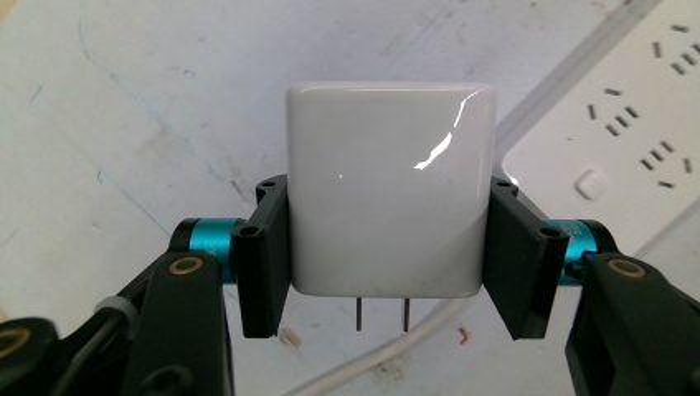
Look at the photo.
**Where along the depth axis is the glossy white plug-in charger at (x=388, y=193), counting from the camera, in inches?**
Roughly 3.4 inches from the viewpoint.

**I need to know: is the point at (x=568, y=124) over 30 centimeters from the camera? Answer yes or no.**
No

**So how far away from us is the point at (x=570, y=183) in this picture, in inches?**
Estimated at 7.3 inches.

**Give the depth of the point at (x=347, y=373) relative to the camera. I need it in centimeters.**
Depth: 23.2 centimeters.

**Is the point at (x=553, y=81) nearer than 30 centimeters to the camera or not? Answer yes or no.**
Yes

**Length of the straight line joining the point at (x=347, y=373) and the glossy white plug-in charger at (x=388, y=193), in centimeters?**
Looks like 18.6 centimeters.

